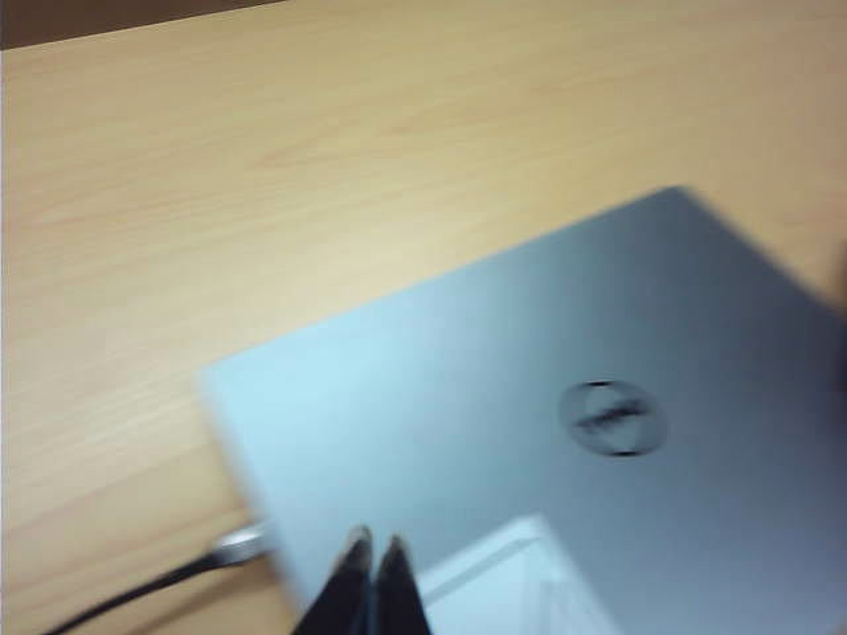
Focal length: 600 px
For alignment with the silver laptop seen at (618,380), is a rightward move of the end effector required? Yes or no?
yes
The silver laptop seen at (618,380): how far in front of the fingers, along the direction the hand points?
18.1 cm or so.
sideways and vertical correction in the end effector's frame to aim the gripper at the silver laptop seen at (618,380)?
Move 9.8 cm right and 9.1 cm down.
